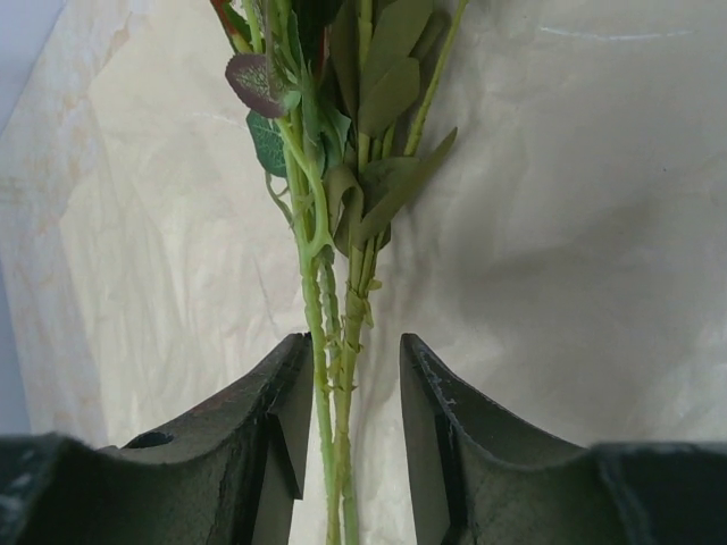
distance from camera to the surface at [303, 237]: 15 cm.
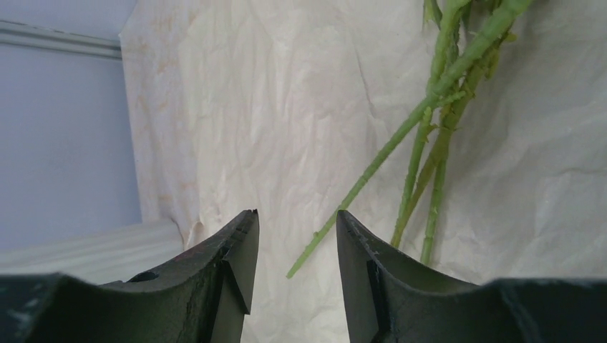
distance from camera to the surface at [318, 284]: 24 cm.
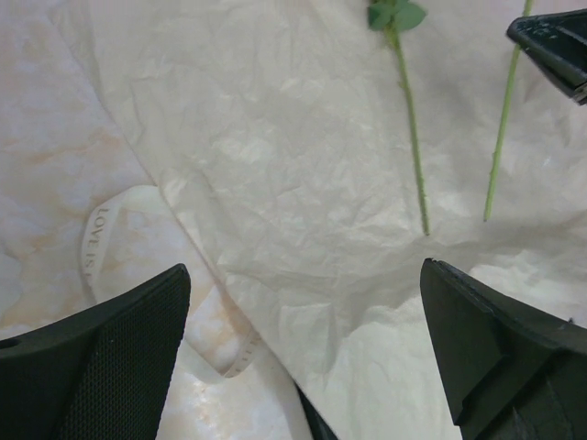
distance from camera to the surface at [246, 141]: 40 cm.
